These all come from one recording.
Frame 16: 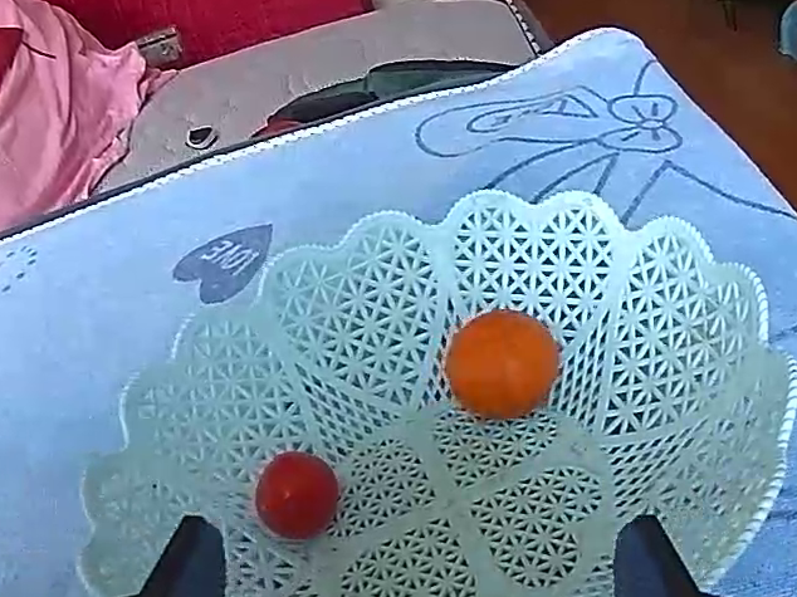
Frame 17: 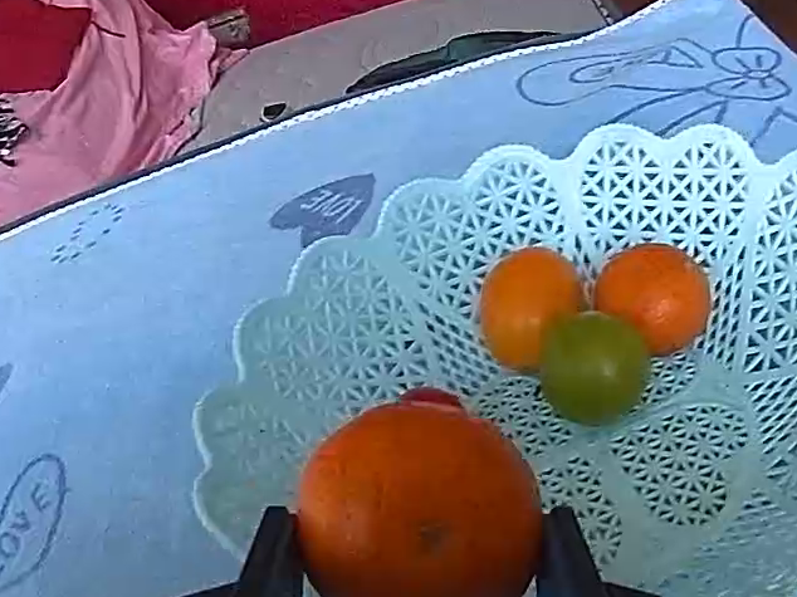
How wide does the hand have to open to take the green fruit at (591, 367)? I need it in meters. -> 0.034
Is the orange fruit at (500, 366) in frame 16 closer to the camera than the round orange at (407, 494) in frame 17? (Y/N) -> N
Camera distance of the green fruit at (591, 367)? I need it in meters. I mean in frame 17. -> 0.221
